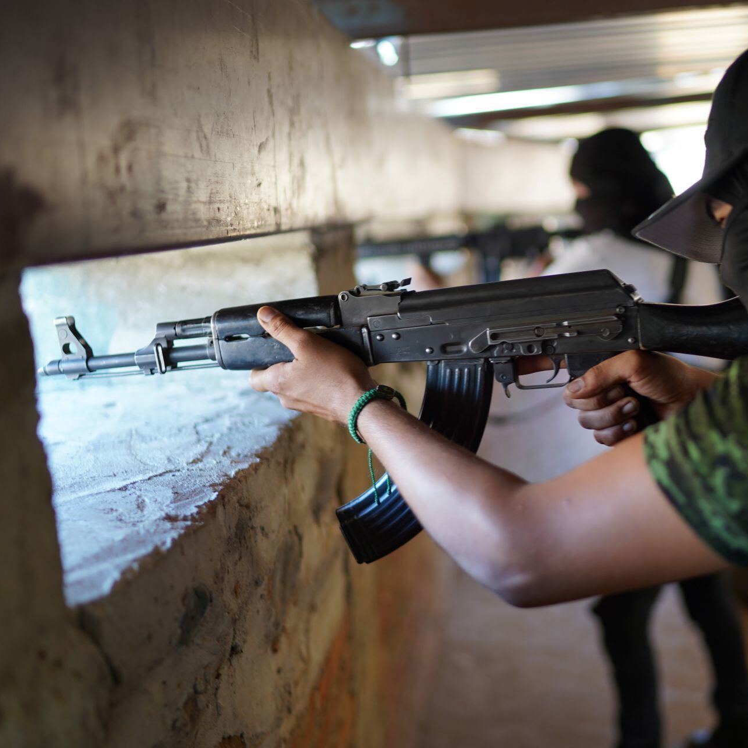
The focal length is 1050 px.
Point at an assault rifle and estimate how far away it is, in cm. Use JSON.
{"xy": [445, 343], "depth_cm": 114.1}
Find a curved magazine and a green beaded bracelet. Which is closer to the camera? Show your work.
Curved magazine: pixel (447, 418), depth ≈ 120.7 cm
Green beaded bracelet: pixel (356, 414), depth ≈ 99.6 cm
Depths: 99.6 < 120.7
Closer to the camera: green beaded bracelet
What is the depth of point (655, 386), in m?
1.18
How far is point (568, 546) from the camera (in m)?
0.80
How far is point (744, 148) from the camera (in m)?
0.87
